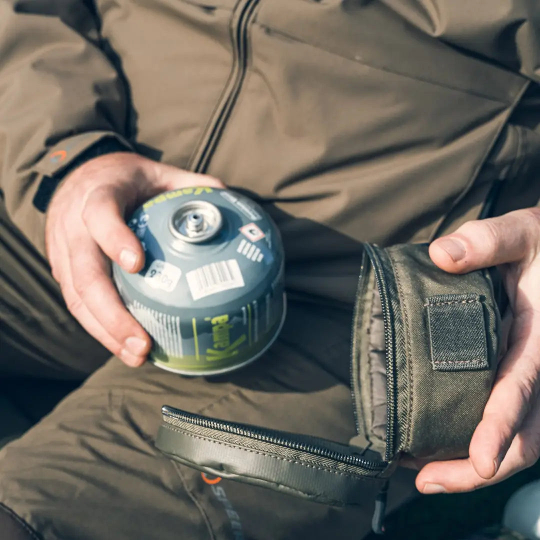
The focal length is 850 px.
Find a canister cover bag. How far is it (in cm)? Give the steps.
Position in the image: (389, 387)
Endpoints: (235, 479), (497, 303)
Apparent size = √((497 - 235)² + (479 - 303)²) = 316 px
True size ≈ 17.9 cm
Depth = focal length × true size / apparent size = 850 × 17.9 / 316 = 48.1 cm
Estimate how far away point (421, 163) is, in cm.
56.2
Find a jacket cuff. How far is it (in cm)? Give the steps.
Position in the image: (72, 160)
Endpoints: (32, 200), (114, 133)
Apparent size = √((114 - 32)² + (200 - 133)²) = 106 px
True size ≈ 7.5 cm
Depth = focal length × true size / apparent size = 850 × 7.5 / 106 = 60.1 cm
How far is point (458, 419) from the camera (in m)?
0.49
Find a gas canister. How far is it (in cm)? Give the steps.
Position in the image: (205, 279)
Endpoints: (195, 187), (215, 373)
Apparent size = √((215 - 195)² + (373 - 187)²) = 187 px
True size ≈ 11.7 cm
Depth = focal length × true size / apparent size = 850 × 11.7 / 187 = 53.2 cm
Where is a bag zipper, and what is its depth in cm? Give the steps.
Position in the image: (270, 437)
Endpoints: (161, 410), (385, 466)
Apparent size = √((385 - 161)² + (466 - 410)²) = 231 px
True size ≈ 12.5 cm
Depth = focal length × true size / apparent size = 850 × 12.5 / 231 = 46.0 cm
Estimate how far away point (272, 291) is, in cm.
54.0
